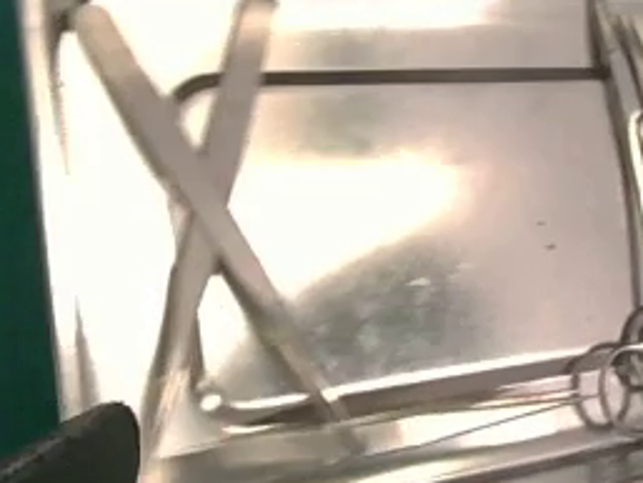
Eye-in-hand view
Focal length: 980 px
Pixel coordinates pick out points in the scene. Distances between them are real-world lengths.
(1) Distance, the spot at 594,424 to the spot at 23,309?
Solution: 165 mm
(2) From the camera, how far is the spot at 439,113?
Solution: 289 mm
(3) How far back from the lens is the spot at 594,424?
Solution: 291 mm
